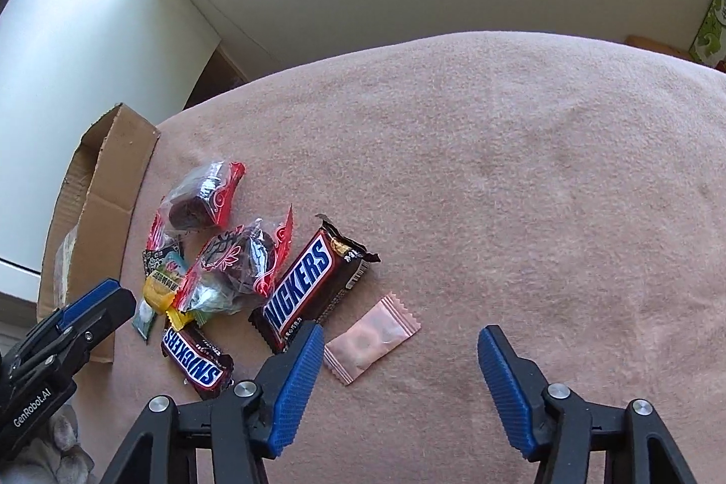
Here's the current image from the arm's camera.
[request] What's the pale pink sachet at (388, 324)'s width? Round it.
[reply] 2 cm.
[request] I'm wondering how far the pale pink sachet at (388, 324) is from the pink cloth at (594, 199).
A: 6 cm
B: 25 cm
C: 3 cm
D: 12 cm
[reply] D
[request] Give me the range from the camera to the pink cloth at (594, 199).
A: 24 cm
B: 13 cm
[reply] B
